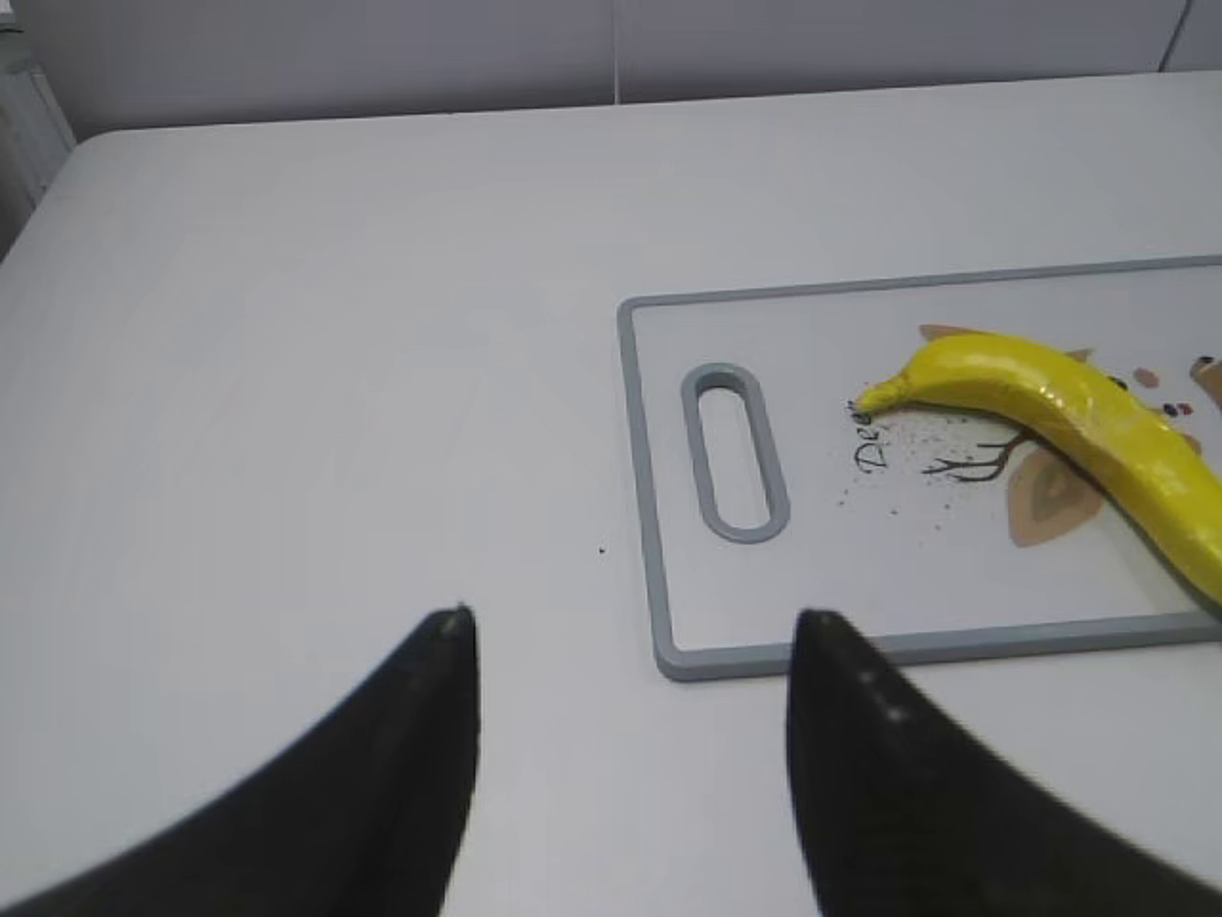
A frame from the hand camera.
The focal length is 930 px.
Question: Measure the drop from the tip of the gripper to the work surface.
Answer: The tips are 23.5 cm up.

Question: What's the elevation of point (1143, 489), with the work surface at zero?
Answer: It's 2.4 cm up.

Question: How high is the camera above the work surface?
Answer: It's 34.5 cm up.

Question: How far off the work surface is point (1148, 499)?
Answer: Its height is 2.2 cm.

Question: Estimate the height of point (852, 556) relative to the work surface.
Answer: Its height is 0.0 cm.

